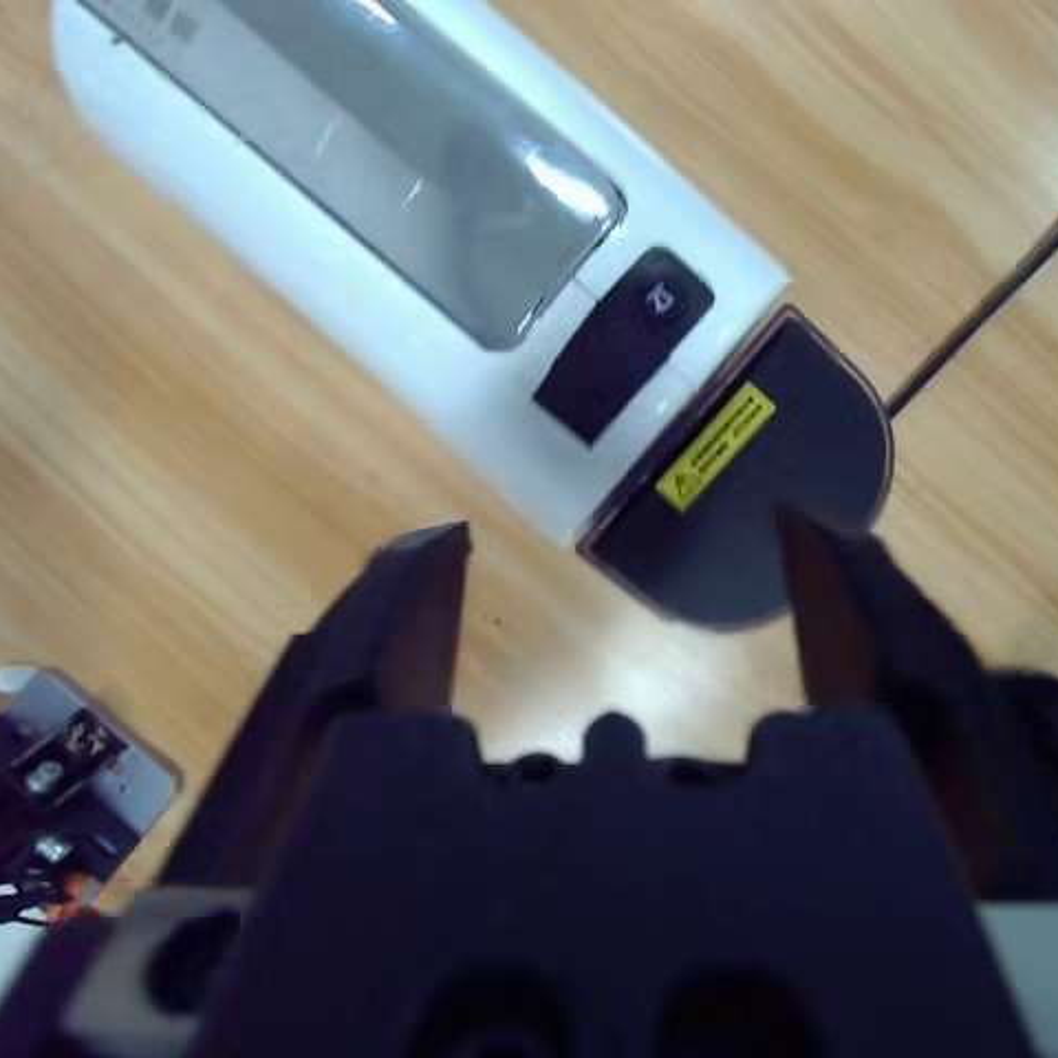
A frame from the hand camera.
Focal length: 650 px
The real-world width of the black button @ (627, 340) is close to 2 cm.
Straight-line distance, the black button @ (627, 340) to the machine @ (331, 199): 8 cm.
The true length of the black button @ (627, 340), not its pixel size, is 5 cm.
The scene depth at the black button @ (627, 340) is 16 cm.
The depth of the machine @ (331, 199) is 16 cm.
